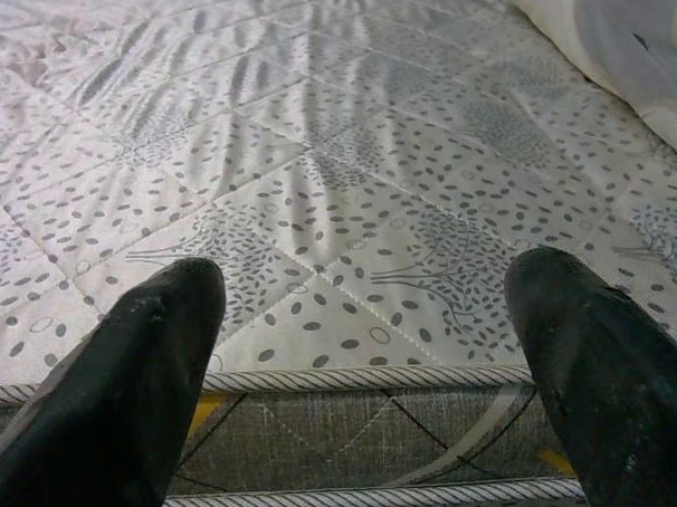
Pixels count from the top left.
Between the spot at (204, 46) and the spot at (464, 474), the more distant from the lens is the spot at (204, 46).
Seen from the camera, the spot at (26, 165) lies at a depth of 0.350 m.
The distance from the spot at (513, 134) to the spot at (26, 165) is 0.394 m.
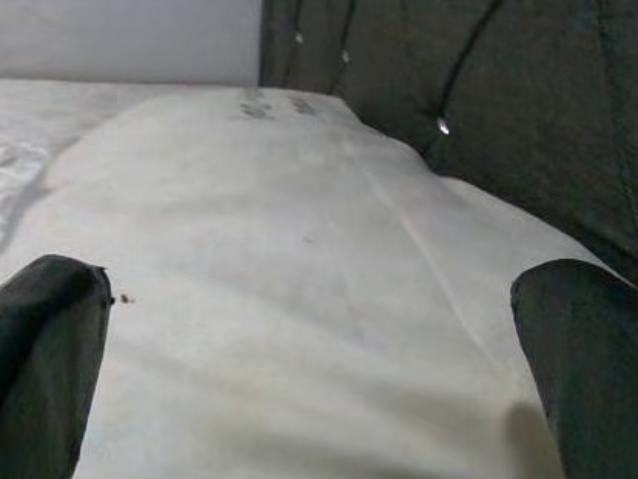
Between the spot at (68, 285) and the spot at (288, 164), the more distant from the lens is the spot at (288, 164).
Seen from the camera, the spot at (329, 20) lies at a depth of 0.781 m.
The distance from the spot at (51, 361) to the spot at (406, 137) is 0.479 m.
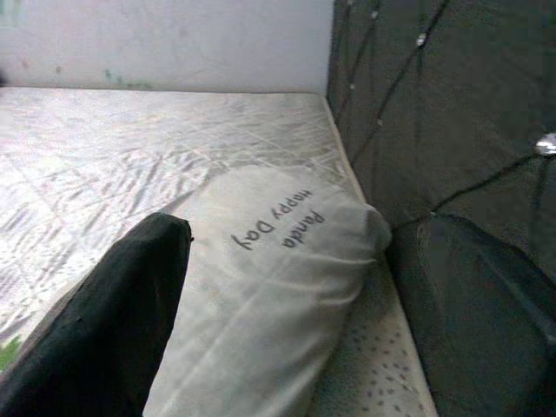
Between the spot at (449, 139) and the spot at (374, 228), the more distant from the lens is the spot at (374, 228).
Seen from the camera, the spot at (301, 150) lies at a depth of 0.970 m.
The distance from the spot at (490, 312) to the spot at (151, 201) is 0.771 m.
